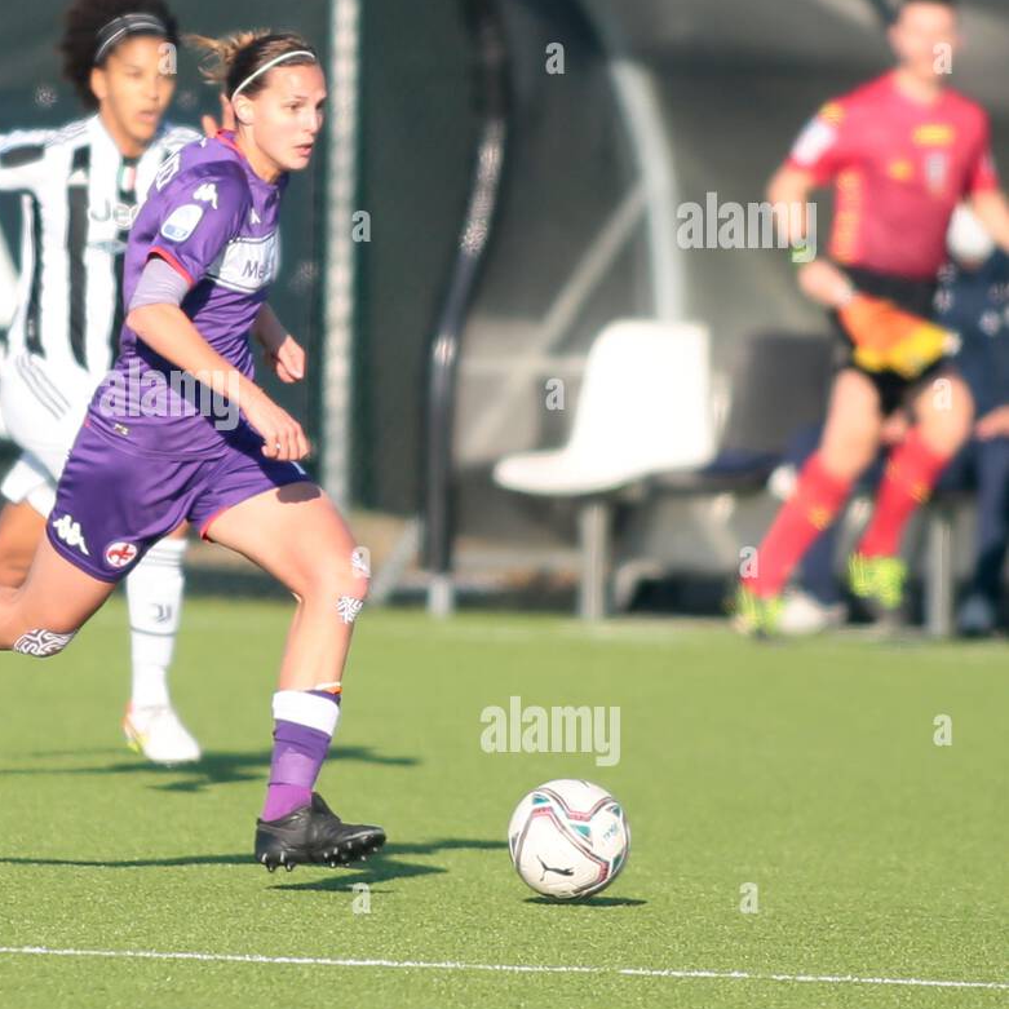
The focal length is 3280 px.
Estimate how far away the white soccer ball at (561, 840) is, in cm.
729.7
